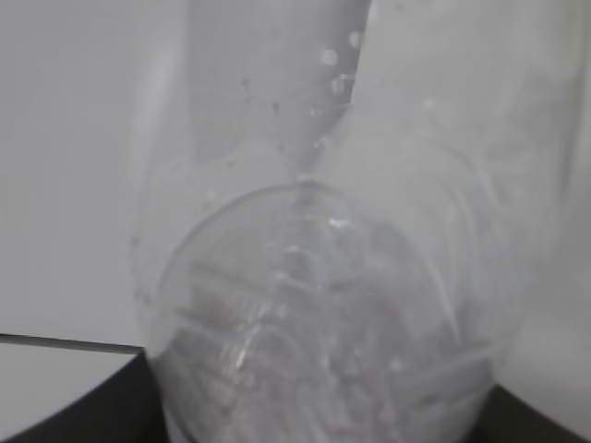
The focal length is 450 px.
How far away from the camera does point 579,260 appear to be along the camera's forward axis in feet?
0.709

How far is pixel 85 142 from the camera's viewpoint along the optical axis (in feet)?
1.157

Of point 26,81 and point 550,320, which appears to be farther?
point 26,81

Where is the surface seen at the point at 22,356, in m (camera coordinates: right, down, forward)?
(-0.198, 0.109, 0.332)

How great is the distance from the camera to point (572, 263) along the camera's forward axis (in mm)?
219

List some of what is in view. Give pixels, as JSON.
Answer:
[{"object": "bottle", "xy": [314, 315]}]

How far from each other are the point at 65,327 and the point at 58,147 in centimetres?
13.6

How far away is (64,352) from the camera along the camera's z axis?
34.6cm

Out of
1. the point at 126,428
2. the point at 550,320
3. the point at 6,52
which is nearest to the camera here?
the point at 126,428

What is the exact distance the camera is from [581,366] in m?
0.203

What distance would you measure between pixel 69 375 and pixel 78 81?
0.223m

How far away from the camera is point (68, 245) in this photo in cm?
34.8

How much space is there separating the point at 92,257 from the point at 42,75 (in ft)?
0.462

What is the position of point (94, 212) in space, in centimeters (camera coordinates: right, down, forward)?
(-15.6, 0.5, 35.6)

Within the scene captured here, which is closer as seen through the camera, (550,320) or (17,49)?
(550,320)

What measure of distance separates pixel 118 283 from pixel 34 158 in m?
0.113

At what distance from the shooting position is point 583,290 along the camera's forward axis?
0.691ft

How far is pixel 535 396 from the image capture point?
0.218 m
